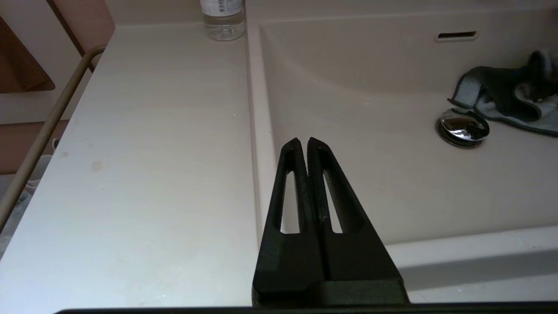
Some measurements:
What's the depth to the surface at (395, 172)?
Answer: 35.2 centimeters.
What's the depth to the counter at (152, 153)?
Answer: 34.1 centimeters.
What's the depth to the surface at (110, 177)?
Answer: 32.1 centimeters.
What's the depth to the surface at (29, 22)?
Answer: 49.3 centimeters.
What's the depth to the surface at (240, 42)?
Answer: 48.1 centimeters.
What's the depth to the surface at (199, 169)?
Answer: 32.4 centimeters.
